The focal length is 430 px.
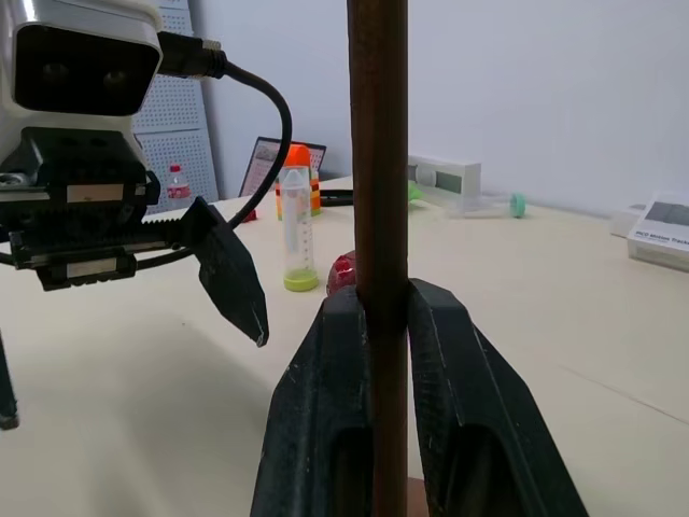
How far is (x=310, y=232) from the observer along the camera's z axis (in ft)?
1.427

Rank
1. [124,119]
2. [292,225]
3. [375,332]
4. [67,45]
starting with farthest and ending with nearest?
1. [292,225]
2. [124,119]
3. [67,45]
4. [375,332]

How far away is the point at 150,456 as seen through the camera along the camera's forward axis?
22.8cm

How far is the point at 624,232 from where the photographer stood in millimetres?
545

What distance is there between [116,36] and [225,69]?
0.164 ft

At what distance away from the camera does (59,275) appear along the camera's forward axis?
0.165 meters

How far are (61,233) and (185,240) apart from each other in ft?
0.163

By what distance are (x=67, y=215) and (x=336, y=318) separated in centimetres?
13.8

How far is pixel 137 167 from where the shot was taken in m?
0.171

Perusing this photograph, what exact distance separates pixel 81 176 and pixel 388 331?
130 mm

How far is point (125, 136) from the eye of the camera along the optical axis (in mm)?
182

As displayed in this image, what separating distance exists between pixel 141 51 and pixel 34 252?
0.272 feet

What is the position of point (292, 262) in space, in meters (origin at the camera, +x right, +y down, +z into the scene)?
(-0.047, 0.005, 0.431)

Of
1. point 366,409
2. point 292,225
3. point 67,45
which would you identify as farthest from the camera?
point 292,225

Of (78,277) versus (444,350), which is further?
(78,277)

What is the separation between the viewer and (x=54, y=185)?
14.9 centimetres

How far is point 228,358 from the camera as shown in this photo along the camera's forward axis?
12.47 inches

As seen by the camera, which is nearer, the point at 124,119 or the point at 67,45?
the point at 67,45

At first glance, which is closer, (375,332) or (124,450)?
(375,332)

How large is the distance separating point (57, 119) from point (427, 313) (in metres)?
0.160

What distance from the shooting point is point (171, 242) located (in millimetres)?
196

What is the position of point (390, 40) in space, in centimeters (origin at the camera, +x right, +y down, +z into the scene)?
(1.0, -4.1, 7.9)

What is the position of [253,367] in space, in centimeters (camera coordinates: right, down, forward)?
(-6.1, 7.9, 30.5)
